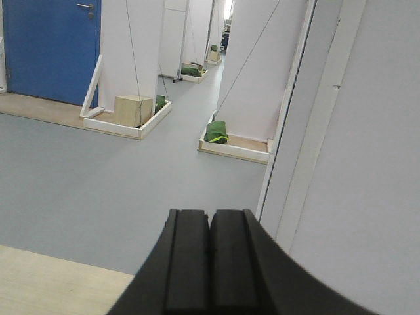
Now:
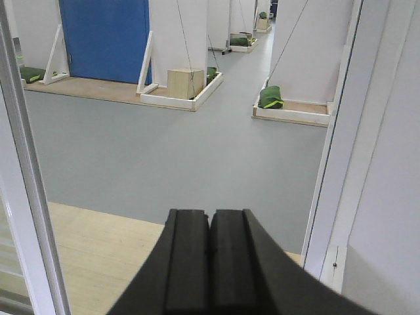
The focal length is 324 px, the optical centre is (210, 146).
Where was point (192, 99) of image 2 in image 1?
[139, 127]
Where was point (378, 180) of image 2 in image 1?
[302, 255]
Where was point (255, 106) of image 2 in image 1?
[201, 139]
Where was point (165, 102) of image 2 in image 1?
[109, 128]
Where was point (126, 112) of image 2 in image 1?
[66, 136]
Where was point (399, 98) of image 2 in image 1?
[320, 186]
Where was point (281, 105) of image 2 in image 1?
[225, 140]
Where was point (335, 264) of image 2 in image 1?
out of view
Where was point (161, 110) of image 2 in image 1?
[104, 136]
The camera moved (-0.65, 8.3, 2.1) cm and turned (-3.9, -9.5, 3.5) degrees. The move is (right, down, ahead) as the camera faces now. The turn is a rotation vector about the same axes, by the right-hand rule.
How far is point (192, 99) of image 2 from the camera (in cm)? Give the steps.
Same point in image 1: (139, 127)
Lens distortion: small
Corrected for the turn = (139, 127) rotated by (3.9, 9.5, -3.5) degrees = (192, 108)
Disparity in y = 108 - 99 = 9 px, too small to triangulate
Depth by eye ≈ 307.1 cm
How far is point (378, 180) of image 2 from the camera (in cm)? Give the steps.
Same point in image 1: (302, 255)
Lens distortion: small
Corrected for the turn = (302, 255) rotated by (3.9, 9.5, -3.5) degrees = (367, 229)
Disparity in y = 229 - 180 = 49 px
Pixels from centre = 229 - 146 = 83 px
Depth = (focal length * move down - pixels from centre * move ahead) / disparity = (324 * 8.3 - 83 * 2.1) / 49 = (2689.2 - 174.3) / 49 = 2514.9 / 49 = 51.3 cm
